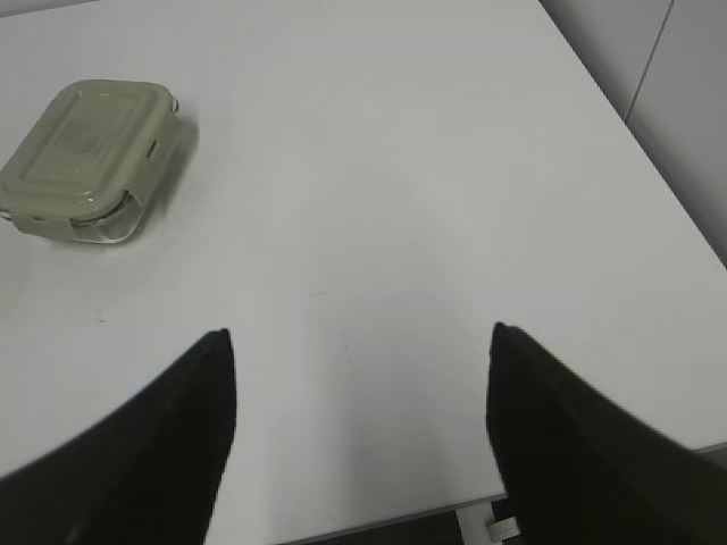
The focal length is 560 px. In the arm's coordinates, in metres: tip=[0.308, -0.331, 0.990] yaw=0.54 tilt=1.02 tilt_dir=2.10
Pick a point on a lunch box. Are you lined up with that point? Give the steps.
Lunch box: at (90, 159)
Spot straight below the gripper: (349, 524)
Offset right in the image ≈ -0.182 m
Offset up in the image ≈ 0.231 m
Image right, in the arm's axes = (cos(yaw), sin(yaw)) = (cos(0.54), sin(0.54)) = (0.858, 0.514)
Image up, in the arm's axes = (-sin(yaw), cos(yaw)) = (-0.514, 0.858)
Move = offset right × image right + offset up × image up = -0.182 × (0.858, 0.514) + 0.231 × (-0.514, 0.858) = (-0.275, 0.105) m
New position = tip + move = (0.308, -0.331) + (-0.275, 0.105) = (0.033, -0.226) m
Length of the move = √((-0.275)² + 0.105²) = 0.294 m
Lined up (within 0.02 m)? 0.294 ≥ 0.02, so no
